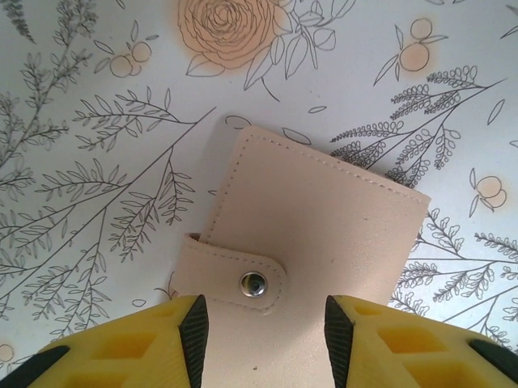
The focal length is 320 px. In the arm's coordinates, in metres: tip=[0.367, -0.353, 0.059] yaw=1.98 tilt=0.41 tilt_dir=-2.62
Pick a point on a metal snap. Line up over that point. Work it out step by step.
Metal snap: at (254, 284)
Spot straight below the gripper: (270, 283)
Gap right in the picture ≈ -0.006 m
Gap up in the picture ≈ -0.001 m
Picture right, in the arm's axes = (cos(yaw), sin(yaw)) = (cos(1.98), sin(1.98)) = (-0.398, 0.917)
Picture up, in the arm's axes = (-sin(yaw), cos(yaw)) = (-0.917, -0.398)
Move = gap right × picture right + gap up × picture up = -0.006 × (-0.398, 0.917) + (-0.001) × (-0.917, -0.398) = (0.003, -0.005) m
Goal = tip + move = (0.367, -0.353) + (0.003, -0.005) = (0.370, -0.358) m
Distance to move = √(0.003² + (-0.005)²) = 0.006 m
Lined up already (within 0.02 m)? 0.006 < 0.02, so yes
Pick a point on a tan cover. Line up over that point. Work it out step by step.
Tan cover: at (303, 218)
Spot straight below the gripper: (270, 283)
Gap right in the picture ≈ 0.013 m
Gap up in the picture ≈ 0.024 m
Picture right, in the arm's axes = (cos(yaw), sin(yaw)) = (cos(1.98), sin(1.98)) = (-0.398, 0.917)
Picture up, in the arm's axes = (-sin(yaw), cos(yaw)) = (-0.917, -0.398)
Move = gap right × picture right + gap up × picture up = 0.013 × (-0.398, 0.917) + 0.024 × (-0.917, -0.398) = (-0.027, 0.002) m
Goal = tip + move = (0.367, -0.353) + (-0.027, 0.002) = (0.340, -0.351) m
Distance to move = √((-0.027)² + 0.002²) = 0.027 m
Lined up already (within 0.02 m)? 0.027 ≥ 0.02, so no
